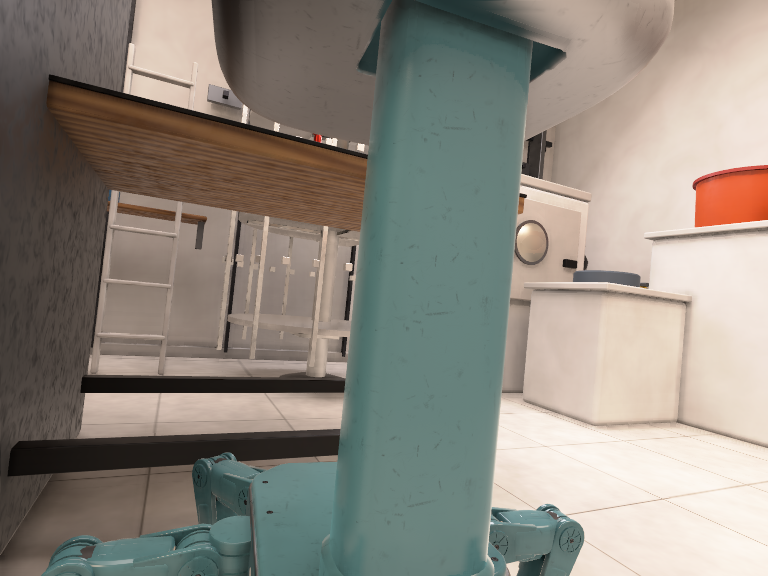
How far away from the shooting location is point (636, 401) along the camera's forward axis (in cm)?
242.5

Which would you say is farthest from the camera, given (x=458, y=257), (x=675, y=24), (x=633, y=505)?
(x=675, y=24)

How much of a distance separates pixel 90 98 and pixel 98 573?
759mm

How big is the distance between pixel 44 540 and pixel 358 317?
0.943 metres

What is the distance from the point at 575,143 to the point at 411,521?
4.894 metres

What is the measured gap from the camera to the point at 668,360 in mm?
2541

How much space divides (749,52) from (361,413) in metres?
4.265

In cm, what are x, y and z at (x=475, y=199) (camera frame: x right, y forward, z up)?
(8.5, 40.8, 8.2)

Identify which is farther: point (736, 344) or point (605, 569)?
point (736, 344)

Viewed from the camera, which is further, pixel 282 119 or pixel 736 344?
pixel 736 344

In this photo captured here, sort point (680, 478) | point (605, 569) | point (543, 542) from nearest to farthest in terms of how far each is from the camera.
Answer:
point (543, 542) < point (605, 569) < point (680, 478)

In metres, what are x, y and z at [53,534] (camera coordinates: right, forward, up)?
(-0.685, 0.910, -0.511)

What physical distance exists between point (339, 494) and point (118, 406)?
181.1cm

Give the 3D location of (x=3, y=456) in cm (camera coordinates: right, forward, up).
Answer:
(-65.1, 75.1, -28.8)

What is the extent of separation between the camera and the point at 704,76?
3.446 meters

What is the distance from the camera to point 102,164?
113.8cm

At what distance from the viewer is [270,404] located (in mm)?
2117

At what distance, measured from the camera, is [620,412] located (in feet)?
7.775

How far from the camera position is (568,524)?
2.181ft

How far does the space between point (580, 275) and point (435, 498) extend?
2.619 m

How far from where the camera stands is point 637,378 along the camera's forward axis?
2.426 meters

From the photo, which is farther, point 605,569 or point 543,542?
point 605,569

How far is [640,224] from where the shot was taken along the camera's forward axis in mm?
3802
